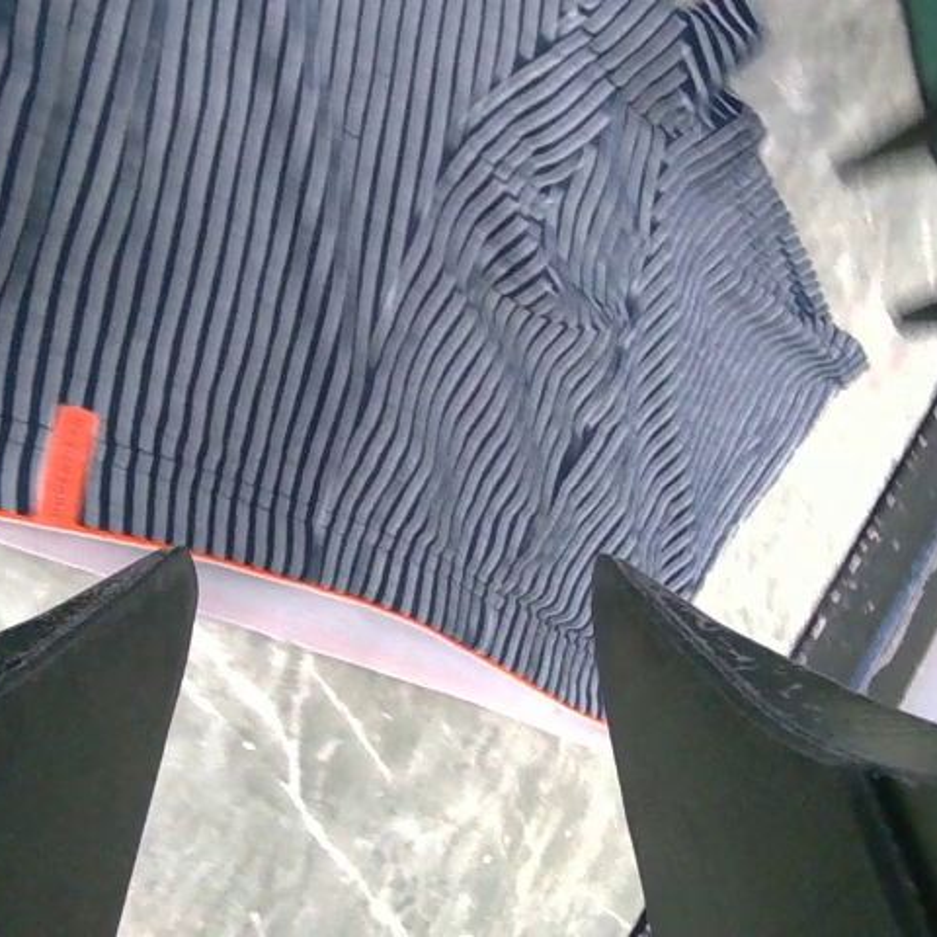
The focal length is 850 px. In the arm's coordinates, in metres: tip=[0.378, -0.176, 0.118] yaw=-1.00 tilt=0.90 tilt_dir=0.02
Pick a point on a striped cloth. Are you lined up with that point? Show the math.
Striped cloth: pixel (373, 239)
Going straight down, the gripper lands at: (196, 485)
Error right in the image: about 0.056 m
Error up in the image: about 0.071 m
Image right, in the arm's axes = (cos(yaw), sin(yaw)) = (cos(-1.00), sin(-1.00)) = (0.540, -0.841)
Image up, in the arm's axes = (-sin(yaw), cos(yaw)) = (0.841, 0.540)
Move = error right * image right + error up * image up = 0.056 * (0.540, -0.841) + 0.071 * (0.841, 0.540) = (0.090, -0.009) m
Goal = tip + move = (0.378, -0.176) + (0.090, -0.009) = (0.468, -0.185) m
Distance to move = sqrt(0.090^2 + (-0.009)^2) = 0.090 m
Lined up (within 0.02 m)? 0.090 >= 0.02, so no
